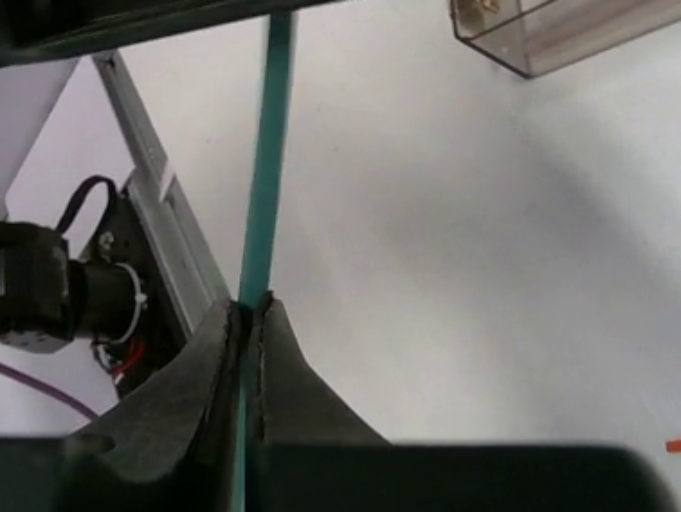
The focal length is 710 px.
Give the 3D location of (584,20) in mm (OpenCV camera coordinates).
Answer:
(118, -114, 347)

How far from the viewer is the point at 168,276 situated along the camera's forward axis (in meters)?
0.56

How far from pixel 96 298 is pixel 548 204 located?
13.35 inches

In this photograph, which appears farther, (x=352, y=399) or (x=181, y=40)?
(x=181, y=40)

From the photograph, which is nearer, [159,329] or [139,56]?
[159,329]

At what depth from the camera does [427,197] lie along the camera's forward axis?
1.311 ft

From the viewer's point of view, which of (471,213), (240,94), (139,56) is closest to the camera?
(471,213)

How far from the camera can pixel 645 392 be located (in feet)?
1.02

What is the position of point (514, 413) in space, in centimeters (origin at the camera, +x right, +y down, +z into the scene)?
(8.3, 7.6, 34.9)

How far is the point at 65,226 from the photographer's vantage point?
2.223 ft

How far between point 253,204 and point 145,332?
1.457ft

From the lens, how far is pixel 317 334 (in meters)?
0.44

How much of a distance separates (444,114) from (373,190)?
0.203 feet

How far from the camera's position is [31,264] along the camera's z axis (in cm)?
47.4

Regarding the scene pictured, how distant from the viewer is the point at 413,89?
41.7cm

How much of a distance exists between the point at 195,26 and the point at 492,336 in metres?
0.28

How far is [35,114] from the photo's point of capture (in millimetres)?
748

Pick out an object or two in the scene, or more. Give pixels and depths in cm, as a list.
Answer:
- shaft [272,152]: 13.2 cm
